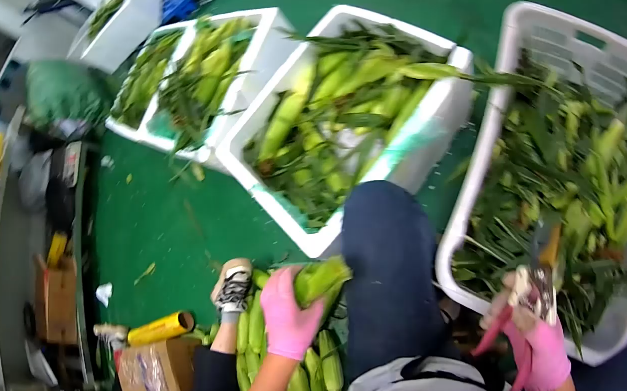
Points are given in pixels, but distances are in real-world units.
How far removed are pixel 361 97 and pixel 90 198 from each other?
209.3 cm

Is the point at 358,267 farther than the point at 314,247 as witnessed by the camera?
No

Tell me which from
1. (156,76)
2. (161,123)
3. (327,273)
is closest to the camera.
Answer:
(327,273)

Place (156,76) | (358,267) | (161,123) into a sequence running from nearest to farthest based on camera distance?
(358,267)
(161,123)
(156,76)

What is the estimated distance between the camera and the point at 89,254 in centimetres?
170.7

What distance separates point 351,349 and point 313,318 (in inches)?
4.56

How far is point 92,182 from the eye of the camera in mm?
1874

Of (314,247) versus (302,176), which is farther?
(302,176)

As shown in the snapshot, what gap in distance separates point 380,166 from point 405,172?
8.8cm

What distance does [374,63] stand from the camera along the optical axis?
0.742 m

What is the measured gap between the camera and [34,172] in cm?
168.5

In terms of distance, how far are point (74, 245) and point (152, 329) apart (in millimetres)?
946

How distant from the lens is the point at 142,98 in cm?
114.6

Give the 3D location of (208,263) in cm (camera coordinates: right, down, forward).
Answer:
(-42.3, 28.4, 119.4)

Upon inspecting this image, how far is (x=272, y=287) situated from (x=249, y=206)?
0.719 meters

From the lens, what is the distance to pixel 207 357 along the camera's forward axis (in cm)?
95.3

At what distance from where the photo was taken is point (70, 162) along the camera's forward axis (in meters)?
1.687

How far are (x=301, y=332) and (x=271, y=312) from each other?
0.057m

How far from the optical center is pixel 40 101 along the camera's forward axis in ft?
4.650

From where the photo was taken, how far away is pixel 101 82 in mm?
1767

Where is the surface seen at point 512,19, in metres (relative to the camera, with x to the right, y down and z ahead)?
(0.464, -0.369, 0.497)

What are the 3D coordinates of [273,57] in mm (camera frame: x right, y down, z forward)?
(-125, -455, 942)

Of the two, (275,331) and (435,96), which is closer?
(275,331)
